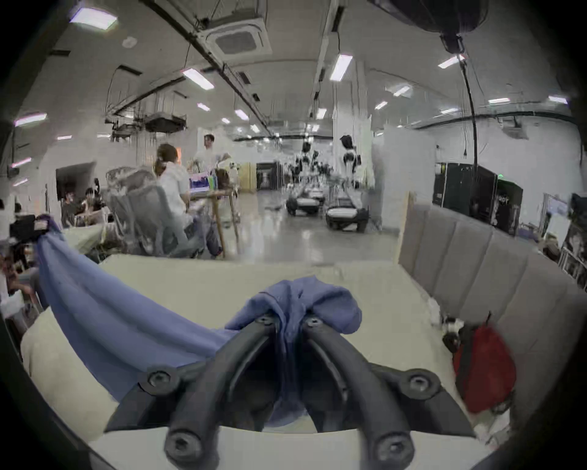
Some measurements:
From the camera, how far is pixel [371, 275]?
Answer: I'd estimate 0.75 meters.
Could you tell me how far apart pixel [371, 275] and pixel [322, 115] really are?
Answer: About 6.91 meters apart.
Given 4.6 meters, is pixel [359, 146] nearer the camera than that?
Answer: yes
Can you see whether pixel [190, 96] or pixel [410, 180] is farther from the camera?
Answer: Pixel [190, 96].
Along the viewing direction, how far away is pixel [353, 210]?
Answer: 2.63 meters from the camera.
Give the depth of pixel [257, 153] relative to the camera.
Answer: The camera is 6.87 meters from pixel [257, 153].
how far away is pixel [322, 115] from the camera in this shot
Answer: About 5.64 meters from the camera.
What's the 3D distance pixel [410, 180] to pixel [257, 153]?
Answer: Approximately 6.28 meters.
